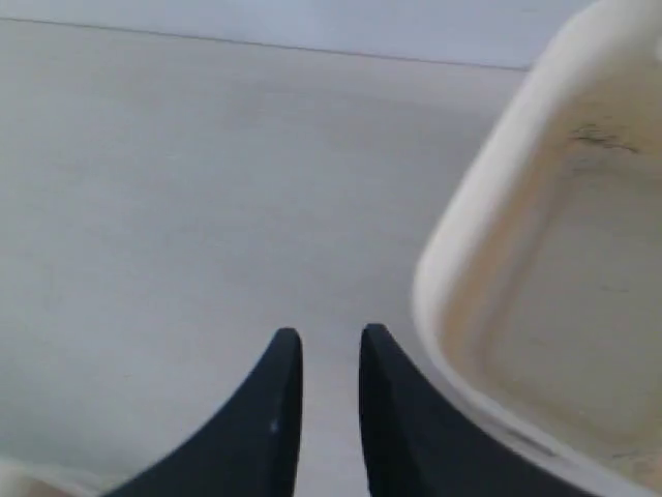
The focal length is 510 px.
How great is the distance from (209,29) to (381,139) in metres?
0.252

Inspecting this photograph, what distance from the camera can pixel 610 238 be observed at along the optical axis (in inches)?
14.75

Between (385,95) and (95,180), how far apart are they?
0.309m

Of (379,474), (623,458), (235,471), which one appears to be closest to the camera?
(235,471)

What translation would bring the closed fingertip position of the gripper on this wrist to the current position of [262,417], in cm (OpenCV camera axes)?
(-1.2, -0.4, -4.1)

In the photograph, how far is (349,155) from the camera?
468 millimetres

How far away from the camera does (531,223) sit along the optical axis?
394 mm

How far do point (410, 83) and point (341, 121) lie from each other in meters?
0.075

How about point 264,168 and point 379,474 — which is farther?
point 264,168

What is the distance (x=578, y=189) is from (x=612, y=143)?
4.1 cm

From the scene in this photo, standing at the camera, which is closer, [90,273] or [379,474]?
[379,474]

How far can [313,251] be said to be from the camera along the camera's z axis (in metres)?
0.433

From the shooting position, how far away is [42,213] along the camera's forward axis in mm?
530

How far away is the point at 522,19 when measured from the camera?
0.416 metres

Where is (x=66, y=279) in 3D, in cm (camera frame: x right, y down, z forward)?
(-24.7, 5.1, 48.3)

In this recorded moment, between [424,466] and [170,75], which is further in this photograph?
[170,75]

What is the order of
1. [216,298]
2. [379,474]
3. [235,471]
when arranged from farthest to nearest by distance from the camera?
1. [216,298]
2. [379,474]
3. [235,471]

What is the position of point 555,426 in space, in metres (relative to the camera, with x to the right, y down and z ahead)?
(0.145, 0.129, 0.330)

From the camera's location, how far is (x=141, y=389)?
1.358 feet

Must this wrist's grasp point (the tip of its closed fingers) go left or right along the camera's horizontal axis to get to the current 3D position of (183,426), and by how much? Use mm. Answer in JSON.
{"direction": "left", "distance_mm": 113}

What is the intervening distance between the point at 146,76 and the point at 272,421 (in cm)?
58.2

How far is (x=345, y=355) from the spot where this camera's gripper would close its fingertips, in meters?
0.274

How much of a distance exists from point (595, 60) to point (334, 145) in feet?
0.736

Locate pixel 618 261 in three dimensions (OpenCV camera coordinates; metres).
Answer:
(0.205, 0.026, 0.366)

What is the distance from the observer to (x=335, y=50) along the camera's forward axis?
1.731 ft

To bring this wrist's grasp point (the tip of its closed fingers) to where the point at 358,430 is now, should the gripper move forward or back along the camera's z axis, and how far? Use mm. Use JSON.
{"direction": "forward", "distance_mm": 241}

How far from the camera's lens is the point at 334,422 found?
0.367 m
